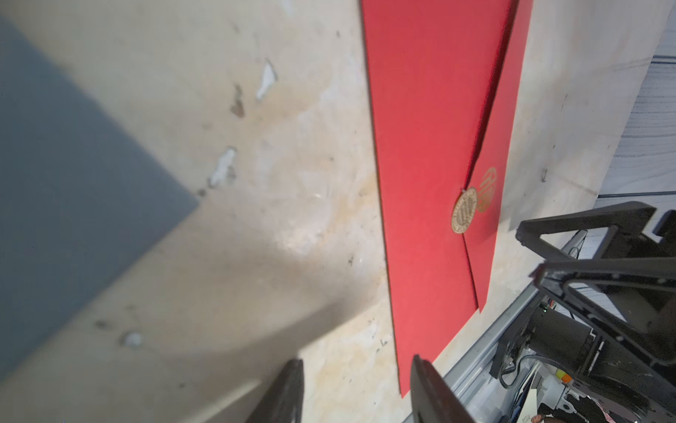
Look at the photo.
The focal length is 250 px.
**Question:** I'm trying to figure out how much farther back pixel <596, 399> is than pixel <307, 139>. Any idea? Measure in centimetres. Just the number.
**Answer:** 19.4

**Question:** I'm trying to figure out how much farther back pixel <474, 270> is than pixel <325, 70>. Any idea? Measure in centimetres. Just the number.
**Answer:** 10.5

**Question:** I'm trying to figure out how much farther back pixel <639, 180> is than pixel <481, 334>. Any idea? Measure in centimetres. Just the number.
**Answer:** 18.5

